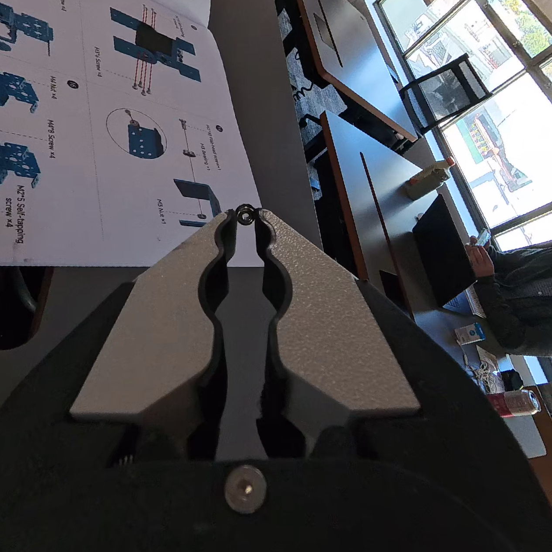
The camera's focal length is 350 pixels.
(1) depth of the spot at [176, 212]
Measure in inches. Reply in plain English.
Solution: Close to 6.9 inches.
(2) How far off is the spot at [1, 111] from the spot at [102, 296]? Measure in inches. Reply in plain English.
Solution: Roughly 3.5 inches.
(3) The spot at [1, 111] closer than the spot at [414, 11]? Yes or no?
Solution: yes
